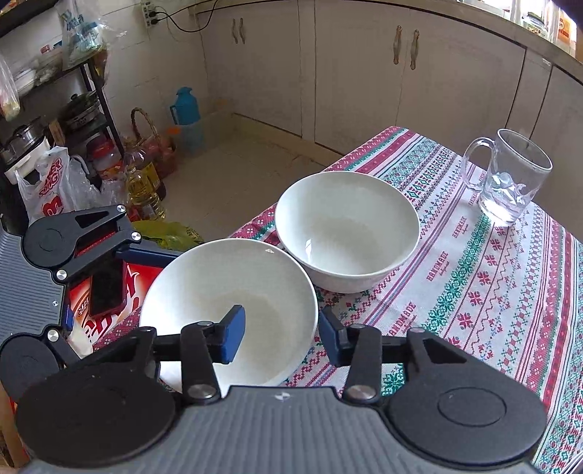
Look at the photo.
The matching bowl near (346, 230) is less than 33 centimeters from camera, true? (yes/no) Yes.
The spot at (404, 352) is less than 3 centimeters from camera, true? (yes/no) No.
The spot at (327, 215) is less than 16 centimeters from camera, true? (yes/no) No.
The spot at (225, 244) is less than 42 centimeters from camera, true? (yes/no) Yes.
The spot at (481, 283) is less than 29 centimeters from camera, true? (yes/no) Yes.
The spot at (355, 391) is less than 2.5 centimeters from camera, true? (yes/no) No.
